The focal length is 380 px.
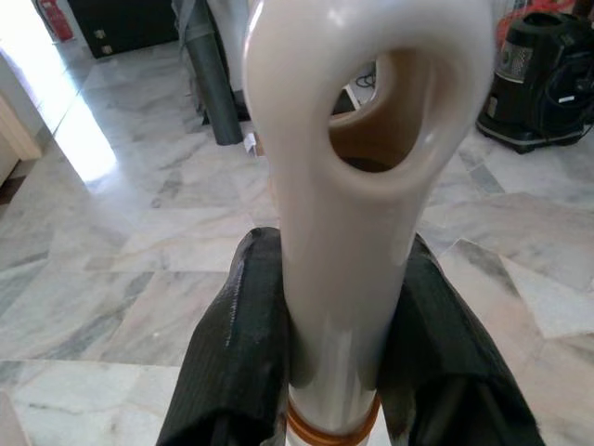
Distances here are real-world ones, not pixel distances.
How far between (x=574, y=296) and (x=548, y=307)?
70 mm

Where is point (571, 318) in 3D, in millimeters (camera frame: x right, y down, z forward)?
(618, 221, 863)

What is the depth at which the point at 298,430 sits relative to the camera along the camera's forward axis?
85 millimetres

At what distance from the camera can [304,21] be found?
63 mm

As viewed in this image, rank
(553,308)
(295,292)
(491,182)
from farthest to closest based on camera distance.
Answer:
1. (491,182)
2. (553,308)
3. (295,292)

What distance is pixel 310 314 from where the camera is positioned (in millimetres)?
64

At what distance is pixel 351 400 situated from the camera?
0.261 feet

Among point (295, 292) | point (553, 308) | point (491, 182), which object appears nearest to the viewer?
point (295, 292)

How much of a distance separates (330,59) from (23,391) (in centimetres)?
114.1

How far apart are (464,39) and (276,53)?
0.035m

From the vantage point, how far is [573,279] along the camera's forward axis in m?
0.933

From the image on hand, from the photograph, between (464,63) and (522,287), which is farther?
(522,287)

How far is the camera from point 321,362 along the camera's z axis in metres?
0.071

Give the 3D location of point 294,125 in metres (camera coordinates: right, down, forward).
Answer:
(-0.001, -0.019, 0.075)

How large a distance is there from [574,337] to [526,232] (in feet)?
1.054

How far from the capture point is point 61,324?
1.027 m

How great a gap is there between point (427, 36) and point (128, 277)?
1.210 m

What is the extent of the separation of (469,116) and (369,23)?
0.031 metres

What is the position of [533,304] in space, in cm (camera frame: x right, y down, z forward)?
(55.3, 19.7, 89.7)

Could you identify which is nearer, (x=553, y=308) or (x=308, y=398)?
(x=308, y=398)

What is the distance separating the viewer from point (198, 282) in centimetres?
107.8

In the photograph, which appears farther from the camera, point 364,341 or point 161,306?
point 161,306

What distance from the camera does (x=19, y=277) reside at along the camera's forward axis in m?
1.194
